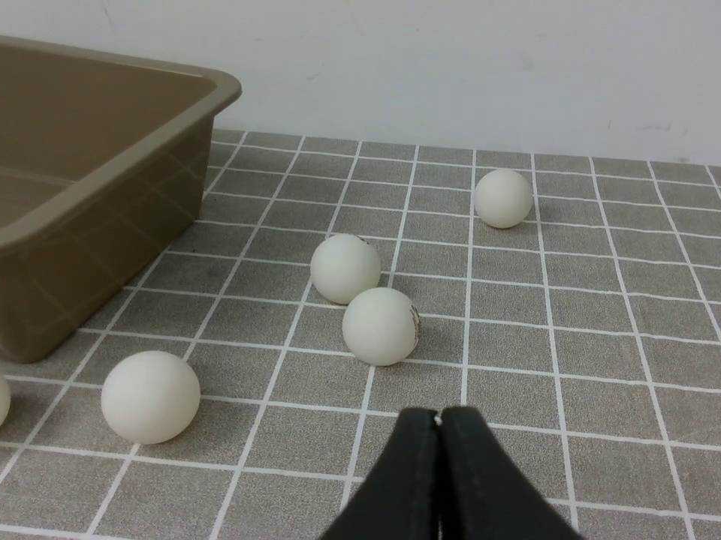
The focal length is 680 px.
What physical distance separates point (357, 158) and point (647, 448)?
333mm

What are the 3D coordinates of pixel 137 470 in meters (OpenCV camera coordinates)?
(-0.096, 0.087, 0.303)

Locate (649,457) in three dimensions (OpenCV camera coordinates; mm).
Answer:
(133, 87, 305)

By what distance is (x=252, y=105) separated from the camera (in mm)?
581

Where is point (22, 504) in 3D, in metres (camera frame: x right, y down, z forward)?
(-0.138, 0.096, 0.290)

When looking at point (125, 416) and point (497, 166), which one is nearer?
point (125, 416)

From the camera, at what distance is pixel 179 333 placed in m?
0.379

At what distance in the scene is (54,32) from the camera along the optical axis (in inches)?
22.27

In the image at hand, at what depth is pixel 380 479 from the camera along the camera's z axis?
0.090 m

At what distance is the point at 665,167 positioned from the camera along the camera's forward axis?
54.9cm

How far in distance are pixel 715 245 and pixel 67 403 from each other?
1.339 ft

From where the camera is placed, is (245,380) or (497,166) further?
(497,166)

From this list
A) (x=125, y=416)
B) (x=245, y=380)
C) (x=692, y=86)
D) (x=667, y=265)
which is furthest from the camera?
(x=692, y=86)

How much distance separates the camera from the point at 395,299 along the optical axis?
34.3 centimetres

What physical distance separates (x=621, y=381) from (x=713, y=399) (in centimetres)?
4.6

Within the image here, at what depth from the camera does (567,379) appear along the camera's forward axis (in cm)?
34.8

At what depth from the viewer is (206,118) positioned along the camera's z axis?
39.7 centimetres

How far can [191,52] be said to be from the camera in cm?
56.0

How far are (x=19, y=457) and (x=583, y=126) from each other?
45.5cm

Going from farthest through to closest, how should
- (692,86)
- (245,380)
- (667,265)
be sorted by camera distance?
(692,86) → (667,265) → (245,380)

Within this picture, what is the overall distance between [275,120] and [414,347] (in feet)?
1.004

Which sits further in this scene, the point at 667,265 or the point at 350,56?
the point at 350,56

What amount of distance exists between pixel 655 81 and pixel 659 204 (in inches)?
3.89
